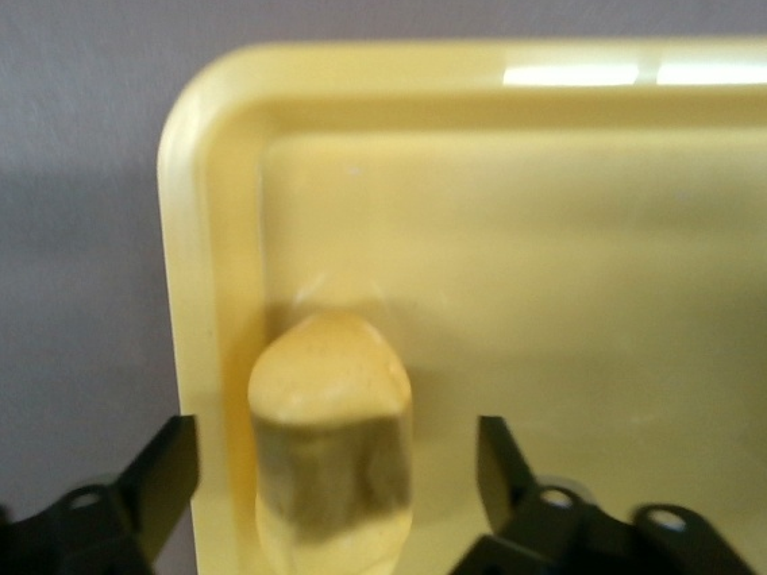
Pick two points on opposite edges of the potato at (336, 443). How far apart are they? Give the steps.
True size ≈ 4.9 cm
Edge pixels: (255, 443), (411, 443)
Size in pixels = 411 − 255 = 156 px
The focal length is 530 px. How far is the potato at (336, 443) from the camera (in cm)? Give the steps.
Distance from the camera = focal length × true size ÷ size in pixels = 530 × 4.9 ÷ 156 = 16.6 cm
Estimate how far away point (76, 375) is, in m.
0.20
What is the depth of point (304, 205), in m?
0.19
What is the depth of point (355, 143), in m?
0.18
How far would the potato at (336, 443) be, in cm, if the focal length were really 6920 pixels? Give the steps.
Distance from the camera = focal length × true size ÷ size in pixels = 6920 × 4.9 ÷ 156 = 217.4 cm
